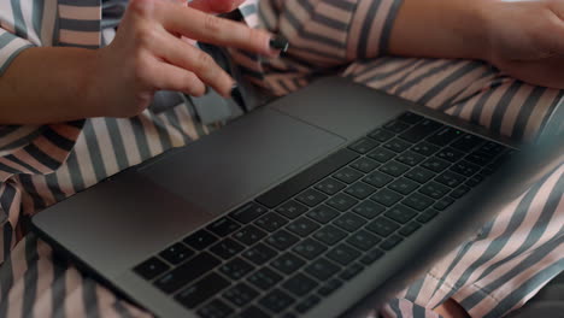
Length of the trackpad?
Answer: Estimated 15.0cm.
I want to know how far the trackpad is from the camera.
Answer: Close to 71.3cm.
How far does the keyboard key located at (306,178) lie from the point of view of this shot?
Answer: Roughly 68.6cm.
